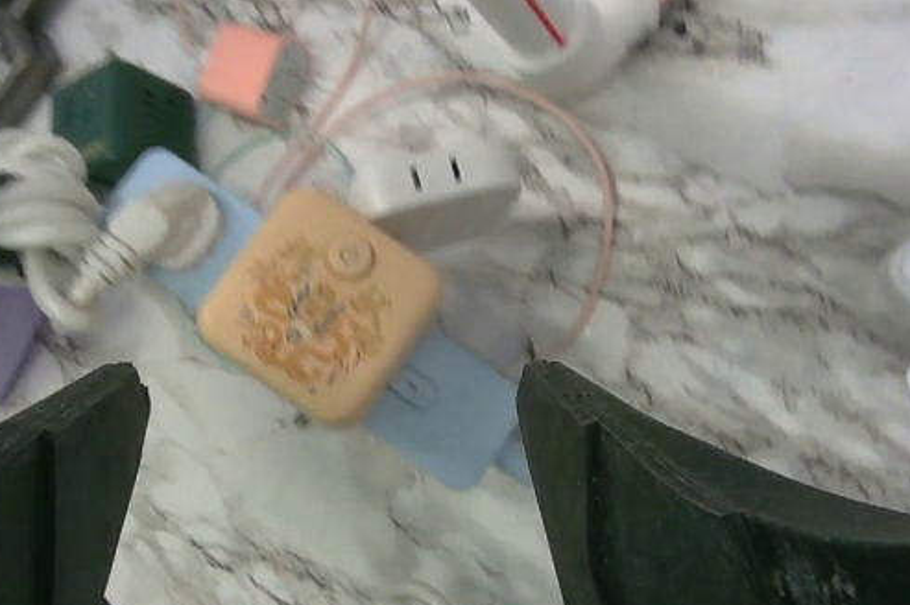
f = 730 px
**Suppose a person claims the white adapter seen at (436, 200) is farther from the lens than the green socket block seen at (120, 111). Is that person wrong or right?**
wrong

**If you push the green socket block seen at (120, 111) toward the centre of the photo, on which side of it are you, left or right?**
left

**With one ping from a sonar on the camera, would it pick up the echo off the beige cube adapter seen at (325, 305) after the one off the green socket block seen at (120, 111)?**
no

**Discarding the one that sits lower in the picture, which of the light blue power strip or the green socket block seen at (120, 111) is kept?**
the green socket block

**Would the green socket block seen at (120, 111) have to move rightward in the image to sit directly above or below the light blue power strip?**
yes

